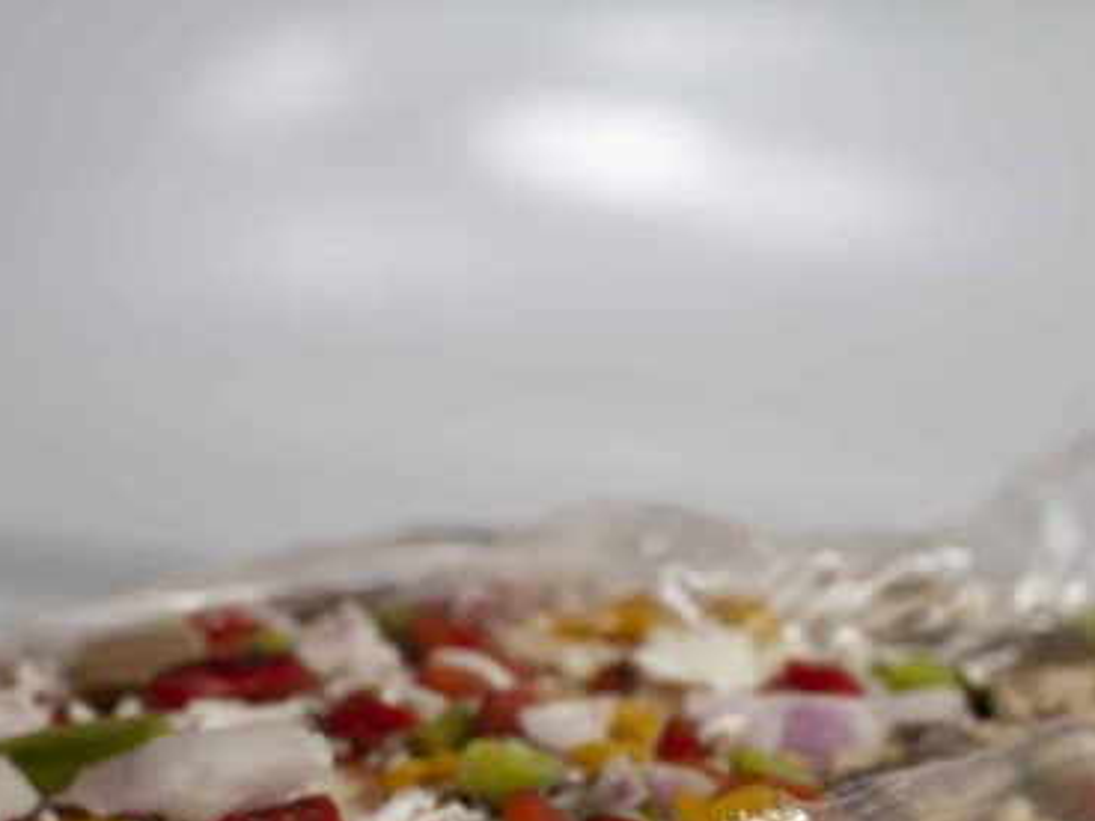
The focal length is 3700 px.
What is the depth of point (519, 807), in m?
0.412
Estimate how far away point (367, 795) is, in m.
0.424
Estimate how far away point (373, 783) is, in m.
0.426
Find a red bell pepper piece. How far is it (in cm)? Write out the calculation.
Position in the image: (233, 679)
Endpoints: (147, 691), (313, 673)
Size in pixels = sqrt((313 - 147)^2 + (691 - 673)^2) = 167 px
Physical size ≈ 2.0 cm
Distance = focal length * physical size / size in pixels = 3700 * 2.0 / 167 = 44.3 cm
